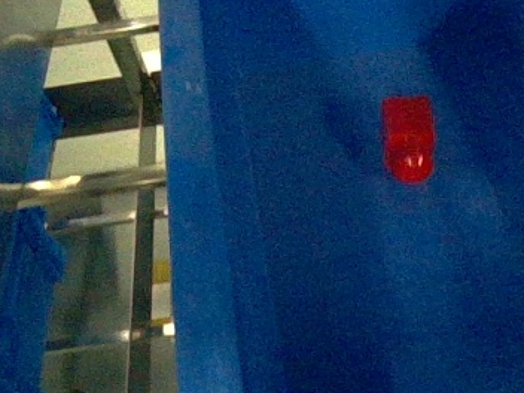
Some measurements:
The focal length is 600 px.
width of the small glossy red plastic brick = 3.5 cm
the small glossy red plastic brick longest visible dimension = 6.0 cm
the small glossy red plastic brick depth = 39.1 cm
